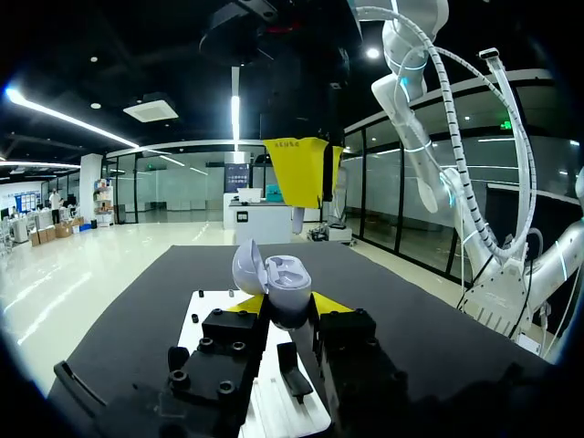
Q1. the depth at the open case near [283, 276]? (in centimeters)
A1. 10.8

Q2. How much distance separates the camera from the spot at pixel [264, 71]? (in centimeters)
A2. 210.2

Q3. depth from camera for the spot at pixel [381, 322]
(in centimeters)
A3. 26.4

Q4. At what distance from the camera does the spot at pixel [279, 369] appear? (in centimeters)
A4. 16.3

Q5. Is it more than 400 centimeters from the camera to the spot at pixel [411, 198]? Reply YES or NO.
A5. NO

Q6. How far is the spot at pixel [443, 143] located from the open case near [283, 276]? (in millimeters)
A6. 2804

